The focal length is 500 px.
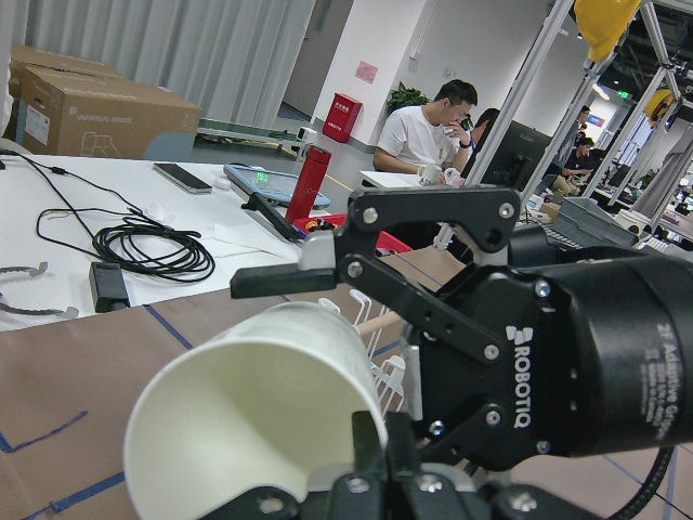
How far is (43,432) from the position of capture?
0.486m

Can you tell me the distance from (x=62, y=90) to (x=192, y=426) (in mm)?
2827

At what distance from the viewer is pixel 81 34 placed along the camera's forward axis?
10.546 ft

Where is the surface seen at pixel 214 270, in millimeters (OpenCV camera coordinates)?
(-276, 17, 1031)

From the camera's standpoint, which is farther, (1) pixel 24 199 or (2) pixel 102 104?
(2) pixel 102 104

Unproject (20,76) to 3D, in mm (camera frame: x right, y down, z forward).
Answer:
(-1721, -972, 2613)

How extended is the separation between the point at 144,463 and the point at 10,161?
1.183 m

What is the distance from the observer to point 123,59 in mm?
3509

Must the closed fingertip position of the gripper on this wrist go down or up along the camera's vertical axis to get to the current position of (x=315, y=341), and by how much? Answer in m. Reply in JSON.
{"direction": "up", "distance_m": 0.031}

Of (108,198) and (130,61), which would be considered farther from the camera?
(130,61)

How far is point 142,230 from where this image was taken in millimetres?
1036

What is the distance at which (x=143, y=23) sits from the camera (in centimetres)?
348.8

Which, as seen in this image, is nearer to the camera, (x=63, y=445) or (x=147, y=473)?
(x=147, y=473)

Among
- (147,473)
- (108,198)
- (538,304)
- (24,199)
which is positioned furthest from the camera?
(108,198)

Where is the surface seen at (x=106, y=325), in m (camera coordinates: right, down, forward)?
(-0.314, 0.082, 0.651)

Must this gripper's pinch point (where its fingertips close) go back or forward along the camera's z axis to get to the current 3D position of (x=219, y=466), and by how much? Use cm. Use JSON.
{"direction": "forward", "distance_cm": 2.7}

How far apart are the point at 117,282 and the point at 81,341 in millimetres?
226

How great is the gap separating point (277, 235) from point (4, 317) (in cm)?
69.1

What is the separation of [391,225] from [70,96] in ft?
9.297

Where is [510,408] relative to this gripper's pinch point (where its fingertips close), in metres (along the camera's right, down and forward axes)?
(0.049, -0.002, 0.031)

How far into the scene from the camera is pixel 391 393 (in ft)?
2.419

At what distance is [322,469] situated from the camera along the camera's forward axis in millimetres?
156

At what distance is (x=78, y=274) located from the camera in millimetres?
847

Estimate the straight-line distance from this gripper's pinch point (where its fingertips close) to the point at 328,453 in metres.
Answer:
0.052

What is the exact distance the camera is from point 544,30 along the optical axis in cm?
121.4

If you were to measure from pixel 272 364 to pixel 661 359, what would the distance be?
0.147m

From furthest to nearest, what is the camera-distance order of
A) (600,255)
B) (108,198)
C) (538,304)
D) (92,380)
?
(108,198) → (92,380) → (600,255) → (538,304)
